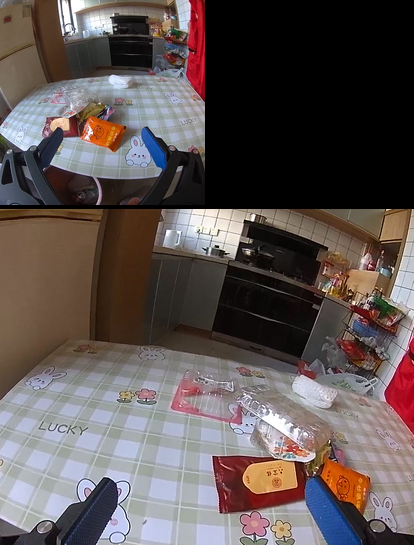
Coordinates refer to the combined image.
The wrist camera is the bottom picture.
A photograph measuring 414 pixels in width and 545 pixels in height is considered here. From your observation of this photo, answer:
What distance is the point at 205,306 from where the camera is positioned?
215.0 centimetres

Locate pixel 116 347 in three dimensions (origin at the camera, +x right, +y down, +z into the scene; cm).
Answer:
(-25.7, -8.9, 62.8)

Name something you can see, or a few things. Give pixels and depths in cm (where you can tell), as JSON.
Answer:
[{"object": "orange packet", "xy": [346, 484], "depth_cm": 30.8}, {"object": "checked tablecloth", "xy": [67, 439], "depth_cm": 31.3}, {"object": "wire rack", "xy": [366, 341]}, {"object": "clear plastic clamshell box", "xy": [287, 425]}, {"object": "fridge", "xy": [22, 292]}, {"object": "white foam net", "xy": [315, 390]}]

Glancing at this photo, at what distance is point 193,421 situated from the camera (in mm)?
421

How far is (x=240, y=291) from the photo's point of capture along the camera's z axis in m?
2.03

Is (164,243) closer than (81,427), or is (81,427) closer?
(81,427)

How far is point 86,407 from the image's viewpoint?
387mm

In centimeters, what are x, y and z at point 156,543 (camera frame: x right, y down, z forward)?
(-5.9, 18.7, 21.0)

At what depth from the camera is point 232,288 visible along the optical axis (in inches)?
79.95

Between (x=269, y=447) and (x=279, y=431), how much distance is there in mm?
35

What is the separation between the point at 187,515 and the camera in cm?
25.4

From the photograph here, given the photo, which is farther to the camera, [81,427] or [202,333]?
[202,333]

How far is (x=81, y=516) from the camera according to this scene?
0.220ft

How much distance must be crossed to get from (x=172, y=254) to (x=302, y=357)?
1.51 meters

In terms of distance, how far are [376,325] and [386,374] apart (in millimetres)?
365

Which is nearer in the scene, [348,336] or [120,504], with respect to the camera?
[120,504]

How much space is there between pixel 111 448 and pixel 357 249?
2989mm

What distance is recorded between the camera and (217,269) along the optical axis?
6.445 ft
